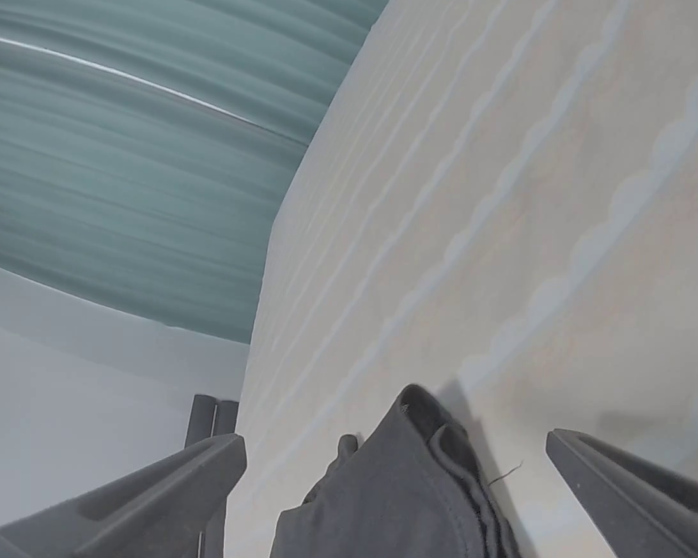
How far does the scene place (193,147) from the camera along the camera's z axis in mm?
1546

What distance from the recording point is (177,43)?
1.19 meters

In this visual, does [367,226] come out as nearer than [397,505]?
No

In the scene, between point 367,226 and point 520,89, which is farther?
point 367,226

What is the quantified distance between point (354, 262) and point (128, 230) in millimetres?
2011

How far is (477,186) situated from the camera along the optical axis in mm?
201

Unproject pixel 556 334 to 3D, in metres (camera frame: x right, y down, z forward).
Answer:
(0.086, 0.023, 0.121)

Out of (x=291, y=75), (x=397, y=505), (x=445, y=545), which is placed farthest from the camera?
(x=291, y=75)

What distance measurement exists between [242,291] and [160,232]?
66.1 cm

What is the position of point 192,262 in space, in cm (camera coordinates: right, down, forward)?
(-100.0, -10.1, 203.2)

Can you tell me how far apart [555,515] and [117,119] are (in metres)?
1.99

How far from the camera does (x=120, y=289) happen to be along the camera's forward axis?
2105mm

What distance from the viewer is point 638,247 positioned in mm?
96

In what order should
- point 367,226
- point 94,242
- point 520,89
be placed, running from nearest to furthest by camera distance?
point 520,89, point 367,226, point 94,242

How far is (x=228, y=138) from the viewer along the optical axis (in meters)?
1.53

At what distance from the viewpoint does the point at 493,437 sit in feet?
0.44

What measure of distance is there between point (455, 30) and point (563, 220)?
309 millimetres

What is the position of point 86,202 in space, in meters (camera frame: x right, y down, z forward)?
(-1.552, -0.439, 1.663)

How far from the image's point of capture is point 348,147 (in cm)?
56.9

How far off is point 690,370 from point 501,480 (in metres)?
0.09

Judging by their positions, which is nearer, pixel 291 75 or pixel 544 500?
pixel 544 500

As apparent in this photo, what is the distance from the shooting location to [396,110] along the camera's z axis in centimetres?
39.7

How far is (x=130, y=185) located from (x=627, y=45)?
2.08 meters
